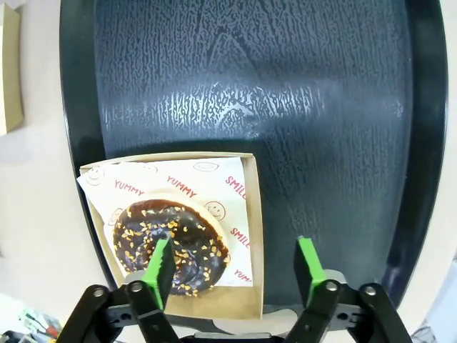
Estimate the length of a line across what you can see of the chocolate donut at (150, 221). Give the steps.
Actual size ≈ 8.9 cm
Edges: (119, 217), (224, 269)
Size in pixels = √((224 - 119)² + (269 - 217)²) = 117 px
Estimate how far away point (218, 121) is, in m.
0.18
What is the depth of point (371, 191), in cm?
18.5
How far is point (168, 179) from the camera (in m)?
0.17
